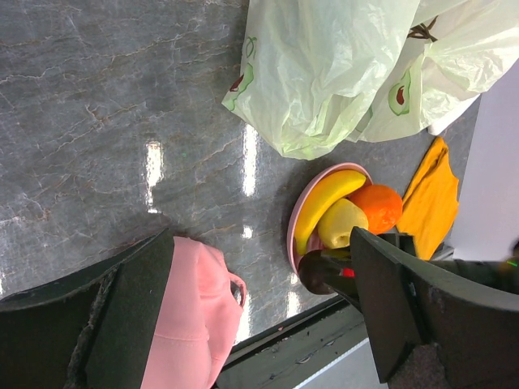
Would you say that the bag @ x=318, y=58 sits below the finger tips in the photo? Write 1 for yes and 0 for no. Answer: 0
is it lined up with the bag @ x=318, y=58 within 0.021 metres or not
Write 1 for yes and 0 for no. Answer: 0
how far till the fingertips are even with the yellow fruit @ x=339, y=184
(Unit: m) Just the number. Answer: 0.219
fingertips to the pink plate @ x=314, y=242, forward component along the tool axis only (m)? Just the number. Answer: 0.163
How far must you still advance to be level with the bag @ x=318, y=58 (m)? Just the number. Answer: 0.194
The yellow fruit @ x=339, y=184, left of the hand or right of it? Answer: right
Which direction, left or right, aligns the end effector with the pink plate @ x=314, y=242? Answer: right
